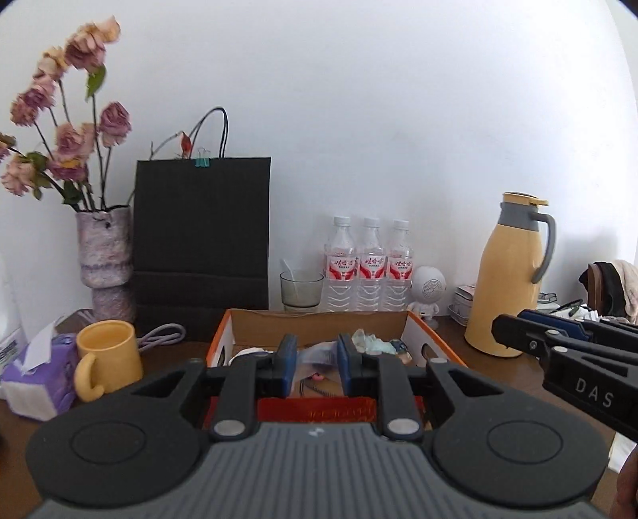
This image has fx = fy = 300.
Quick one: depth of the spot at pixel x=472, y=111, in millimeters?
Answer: approx. 589 mm
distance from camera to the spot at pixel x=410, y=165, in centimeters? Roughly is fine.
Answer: approx. 61 cm
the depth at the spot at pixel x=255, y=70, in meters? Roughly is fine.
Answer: approx. 0.52 m
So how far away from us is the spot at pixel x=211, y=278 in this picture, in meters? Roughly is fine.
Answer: approx. 0.50 m
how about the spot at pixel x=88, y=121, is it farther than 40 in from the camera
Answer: no
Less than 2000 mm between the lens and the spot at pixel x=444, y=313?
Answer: yes
